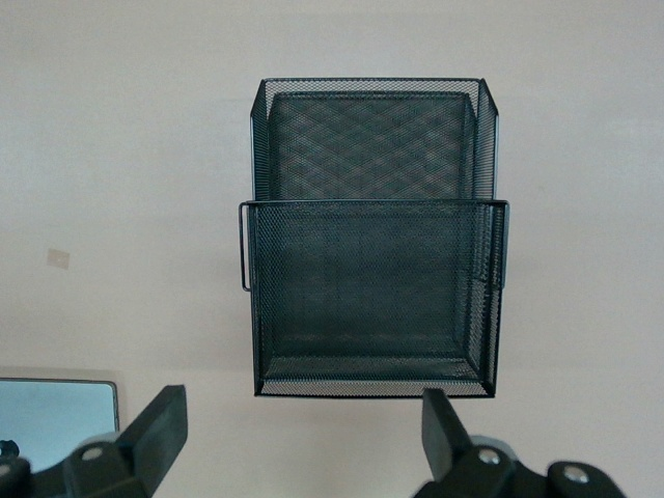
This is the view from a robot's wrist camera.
How far is pixel <419, 75> from me, looking through this camera? approx. 50.7 cm
Depth to pixel <367, 269>, please. approx. 54.1 cm
From where this photo was taken, how far away is pixel <592, 113>? approx. 51.0 cm
Camera distance of pixel <123, 192>? approx. 53.3 cm
How far apart are pixel <470, 212> and pixel <83, 480> in real space, point to point? approx. 49.3 cm
